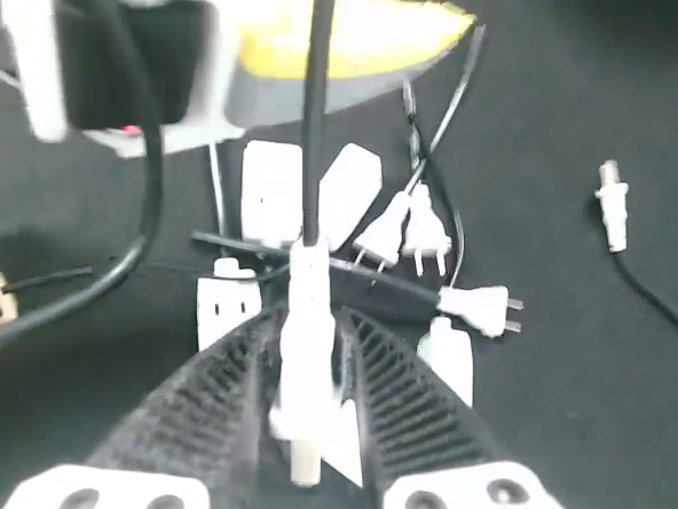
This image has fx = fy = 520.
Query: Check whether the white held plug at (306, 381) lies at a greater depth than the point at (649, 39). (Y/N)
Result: N
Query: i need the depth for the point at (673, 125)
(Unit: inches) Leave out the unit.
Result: 13.7
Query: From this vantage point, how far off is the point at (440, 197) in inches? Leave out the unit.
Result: 11.7
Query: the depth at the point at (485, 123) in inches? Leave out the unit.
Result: 12.4
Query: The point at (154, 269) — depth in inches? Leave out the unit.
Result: 10.0
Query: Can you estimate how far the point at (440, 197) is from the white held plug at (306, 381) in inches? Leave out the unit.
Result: 7.9
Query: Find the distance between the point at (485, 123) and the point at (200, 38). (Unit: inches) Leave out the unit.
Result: 9.7
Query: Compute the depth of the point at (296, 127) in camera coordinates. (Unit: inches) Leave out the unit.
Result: 11.3
